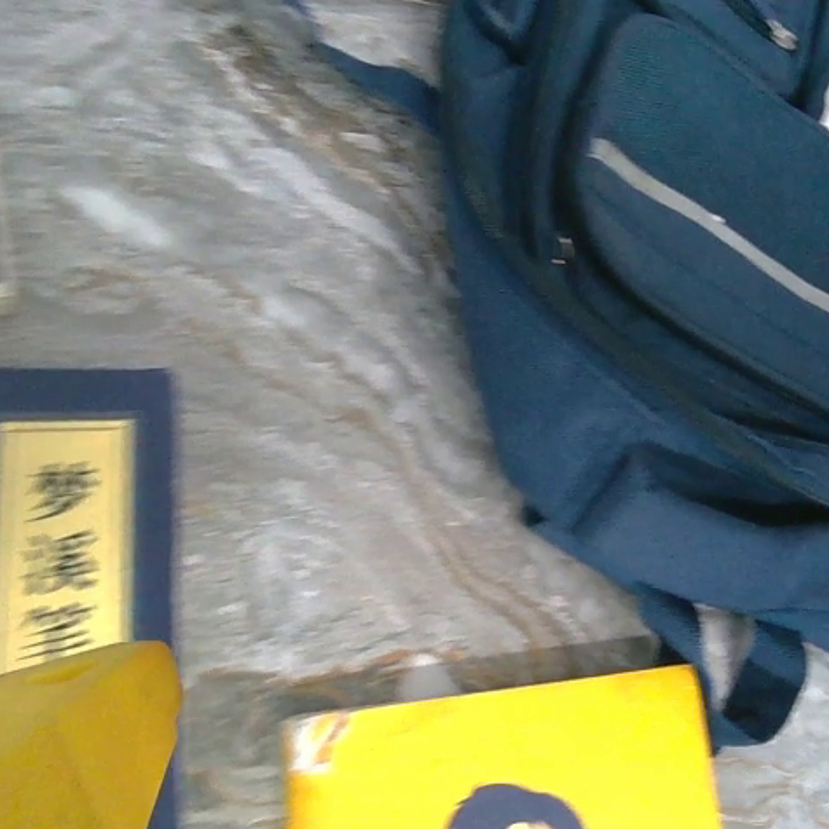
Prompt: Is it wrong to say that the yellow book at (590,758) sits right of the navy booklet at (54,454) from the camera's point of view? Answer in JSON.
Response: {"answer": "no"}

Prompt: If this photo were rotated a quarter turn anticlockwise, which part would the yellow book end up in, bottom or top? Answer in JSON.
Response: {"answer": "top"}

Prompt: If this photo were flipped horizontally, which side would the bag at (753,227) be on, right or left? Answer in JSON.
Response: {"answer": "left"}

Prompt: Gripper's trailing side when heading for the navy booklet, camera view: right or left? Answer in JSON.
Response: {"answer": "right"}

